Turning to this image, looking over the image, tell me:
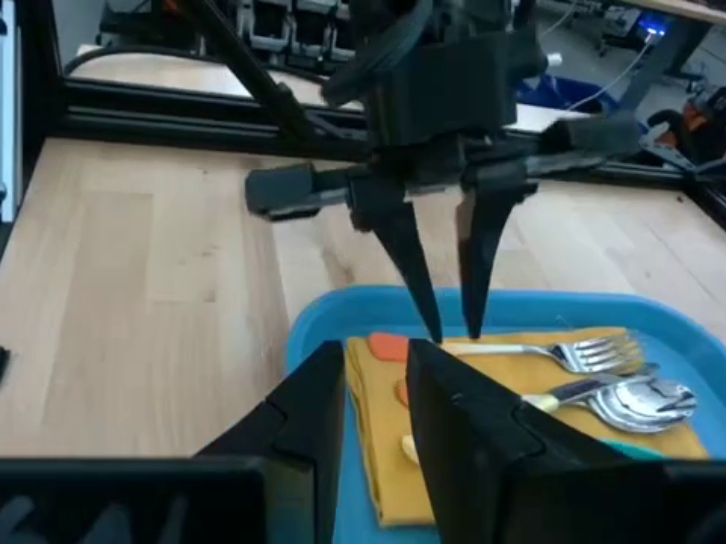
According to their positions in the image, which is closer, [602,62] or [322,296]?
[322,296]

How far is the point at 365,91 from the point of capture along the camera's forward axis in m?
0.218

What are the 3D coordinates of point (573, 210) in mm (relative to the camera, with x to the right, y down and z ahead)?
(224, -65, 539)

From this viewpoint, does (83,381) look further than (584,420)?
No

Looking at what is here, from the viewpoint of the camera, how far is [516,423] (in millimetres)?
68

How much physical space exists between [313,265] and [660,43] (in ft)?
10.178

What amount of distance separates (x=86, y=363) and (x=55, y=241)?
0.105 m

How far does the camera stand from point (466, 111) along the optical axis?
8.42 inches

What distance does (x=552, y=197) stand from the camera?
1.797 ft

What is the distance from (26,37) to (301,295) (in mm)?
272

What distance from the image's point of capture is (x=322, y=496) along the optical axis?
0.209ft

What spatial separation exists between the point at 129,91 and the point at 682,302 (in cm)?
54.6

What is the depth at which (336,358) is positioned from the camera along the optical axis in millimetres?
94

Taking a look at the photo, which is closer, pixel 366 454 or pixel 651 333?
pixel 366 454

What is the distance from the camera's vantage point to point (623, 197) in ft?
1.943

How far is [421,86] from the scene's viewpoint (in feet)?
0.696

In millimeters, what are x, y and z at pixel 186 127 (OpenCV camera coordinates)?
(-156, -128, 421)

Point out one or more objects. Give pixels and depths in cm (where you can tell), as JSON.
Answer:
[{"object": "yellow-orange napkin", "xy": [577, 417]}, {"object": "spoon", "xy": [634, 401], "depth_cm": 34.1}, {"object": "fork", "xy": [580, 355], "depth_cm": 36.4}]
